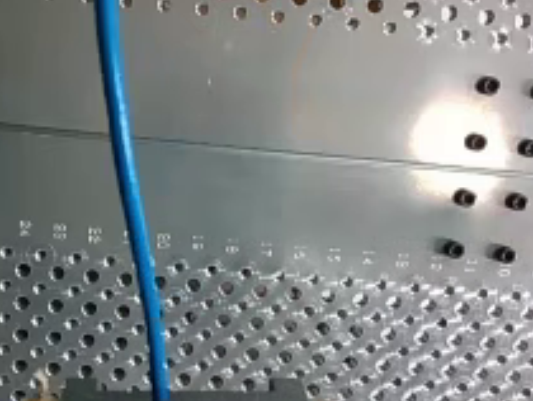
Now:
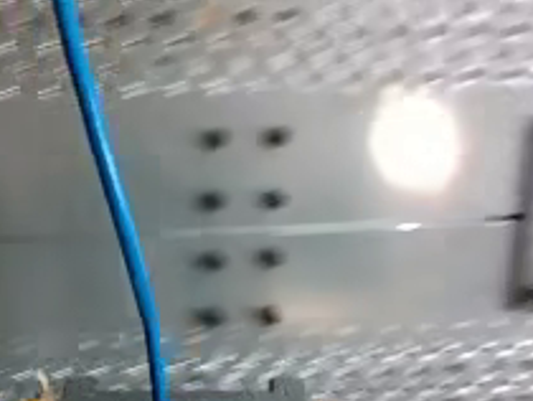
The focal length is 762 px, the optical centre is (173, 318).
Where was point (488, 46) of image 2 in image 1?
out of view
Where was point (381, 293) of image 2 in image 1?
out of view
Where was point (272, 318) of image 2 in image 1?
[507, 257]
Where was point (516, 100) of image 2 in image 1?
out of view
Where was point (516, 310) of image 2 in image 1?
out of view
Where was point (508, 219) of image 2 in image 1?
out of view
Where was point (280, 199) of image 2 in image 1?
out of view
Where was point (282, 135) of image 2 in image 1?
out of view
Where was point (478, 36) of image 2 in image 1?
out of view
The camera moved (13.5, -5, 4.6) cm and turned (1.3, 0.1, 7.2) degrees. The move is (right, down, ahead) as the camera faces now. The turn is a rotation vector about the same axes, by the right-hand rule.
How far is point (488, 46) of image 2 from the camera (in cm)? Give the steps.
Same point in image 1: out of view, so can't triangulate
Depth ≈ 37.0 cm
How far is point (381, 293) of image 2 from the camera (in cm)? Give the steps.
Same point in image 1: out of view, so can't triangulate
Depth ≈ 40.1 cm
